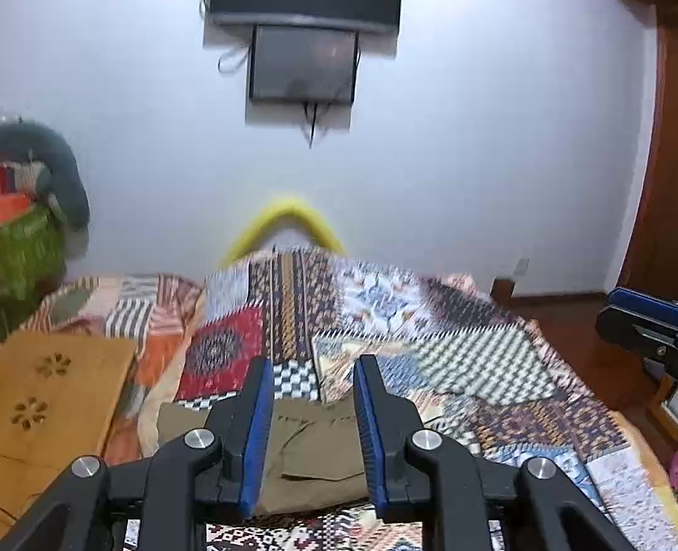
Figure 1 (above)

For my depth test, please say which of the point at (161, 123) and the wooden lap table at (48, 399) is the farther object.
The point at (161, 123)
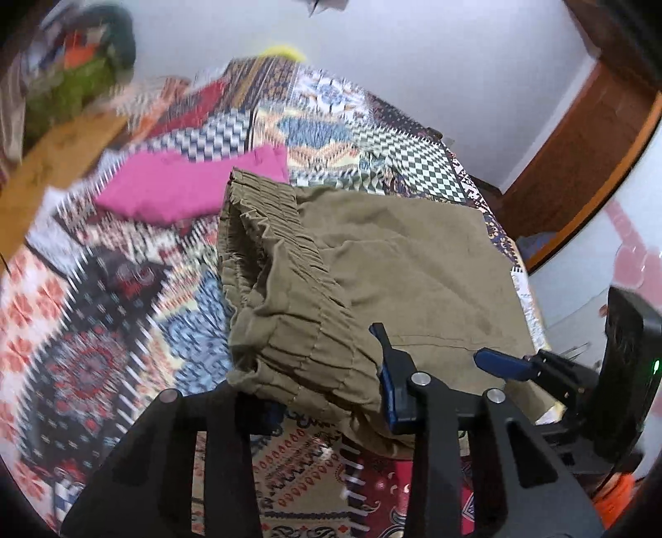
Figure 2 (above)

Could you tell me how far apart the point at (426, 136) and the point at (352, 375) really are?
Approx. 0.63 m
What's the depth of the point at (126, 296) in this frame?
Approx. 0.18 m
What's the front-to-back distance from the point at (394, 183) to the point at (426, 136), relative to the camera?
Approx. 0.16 m
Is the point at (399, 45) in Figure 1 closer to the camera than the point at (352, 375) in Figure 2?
No
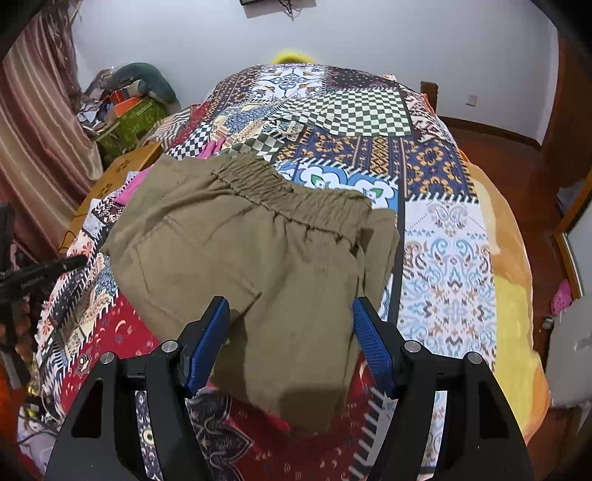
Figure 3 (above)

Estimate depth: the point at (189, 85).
Approx. 1.24 m
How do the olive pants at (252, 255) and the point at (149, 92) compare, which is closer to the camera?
The olive pants at (252, 255)
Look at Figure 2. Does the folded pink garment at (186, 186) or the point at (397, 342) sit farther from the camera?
The folded pink garment at (186, 186)
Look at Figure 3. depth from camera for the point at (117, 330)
Approx. 0.14 m
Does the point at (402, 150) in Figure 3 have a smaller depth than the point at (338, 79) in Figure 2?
Yes
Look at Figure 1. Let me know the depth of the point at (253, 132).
Approx. 1.40 m
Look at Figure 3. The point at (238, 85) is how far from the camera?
Approx. 0.55 m
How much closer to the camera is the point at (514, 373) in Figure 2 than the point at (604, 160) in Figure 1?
1.60 m
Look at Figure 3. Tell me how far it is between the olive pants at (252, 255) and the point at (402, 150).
Approx. 0.29 m
